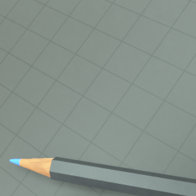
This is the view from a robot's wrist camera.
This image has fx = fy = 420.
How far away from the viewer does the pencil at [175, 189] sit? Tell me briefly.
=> It's 16.4 cm away.
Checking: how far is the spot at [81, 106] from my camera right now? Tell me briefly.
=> Depth: 19.6 cm.
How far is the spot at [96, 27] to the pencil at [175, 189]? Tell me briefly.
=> I get 8.8 cm.
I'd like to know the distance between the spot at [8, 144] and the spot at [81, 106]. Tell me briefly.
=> That's roughly 3.9 cm.
